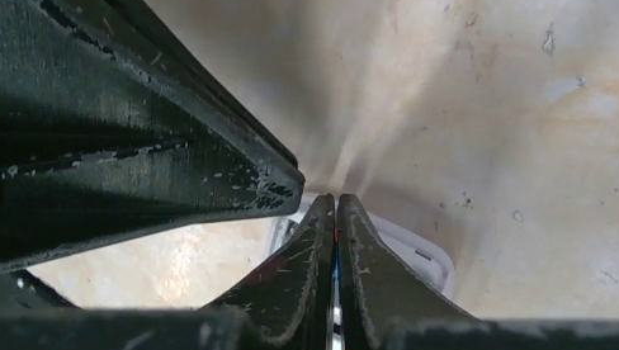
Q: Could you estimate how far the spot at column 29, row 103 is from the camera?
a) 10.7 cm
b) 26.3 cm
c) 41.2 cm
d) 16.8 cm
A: a)
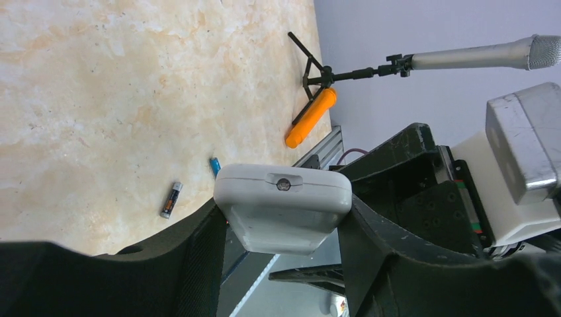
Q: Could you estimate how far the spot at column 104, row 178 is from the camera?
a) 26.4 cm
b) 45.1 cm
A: a)
